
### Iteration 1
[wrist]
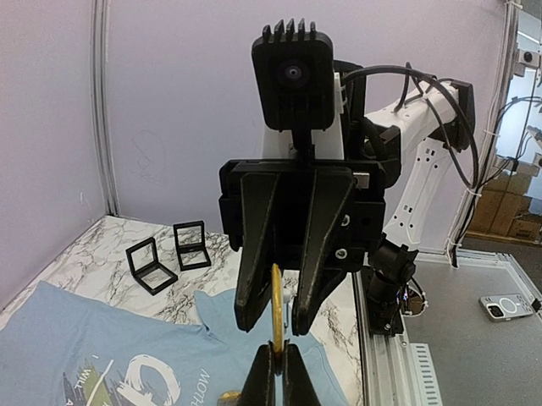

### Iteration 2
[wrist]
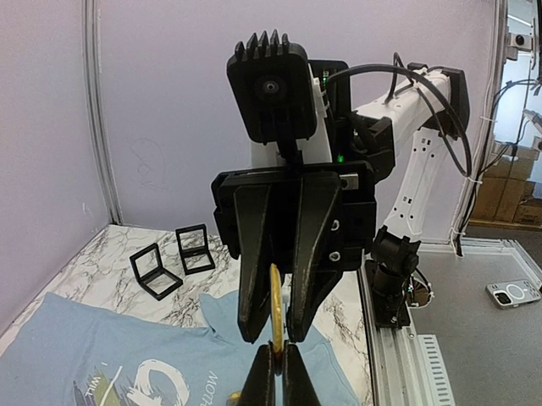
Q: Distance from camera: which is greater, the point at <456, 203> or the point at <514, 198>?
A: the point at <514, 198>
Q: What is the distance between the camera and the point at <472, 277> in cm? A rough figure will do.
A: 57 cm
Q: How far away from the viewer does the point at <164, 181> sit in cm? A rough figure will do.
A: 75 cm
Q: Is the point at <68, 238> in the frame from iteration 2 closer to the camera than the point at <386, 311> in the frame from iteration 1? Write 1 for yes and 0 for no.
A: 0
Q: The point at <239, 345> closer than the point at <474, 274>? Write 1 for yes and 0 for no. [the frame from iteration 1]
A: 1
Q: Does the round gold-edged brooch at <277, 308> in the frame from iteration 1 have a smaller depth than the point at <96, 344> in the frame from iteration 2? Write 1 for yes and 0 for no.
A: 1
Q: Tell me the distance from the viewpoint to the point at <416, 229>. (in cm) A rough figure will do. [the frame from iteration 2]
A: 45 cm
